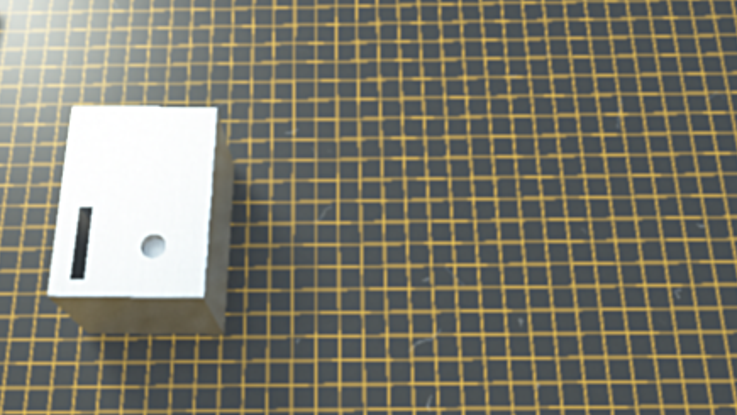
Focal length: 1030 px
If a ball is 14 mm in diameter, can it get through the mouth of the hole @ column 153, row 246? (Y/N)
N
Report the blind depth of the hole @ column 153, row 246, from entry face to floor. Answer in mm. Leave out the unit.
6
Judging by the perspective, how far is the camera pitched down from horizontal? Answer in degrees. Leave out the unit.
71
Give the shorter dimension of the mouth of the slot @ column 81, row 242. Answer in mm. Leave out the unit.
6
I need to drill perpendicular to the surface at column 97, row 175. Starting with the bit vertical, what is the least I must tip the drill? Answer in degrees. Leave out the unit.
0
